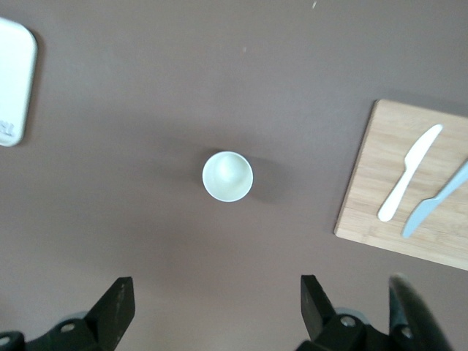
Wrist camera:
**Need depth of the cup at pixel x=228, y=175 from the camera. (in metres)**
0.490

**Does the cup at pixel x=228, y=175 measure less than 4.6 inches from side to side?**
Yep

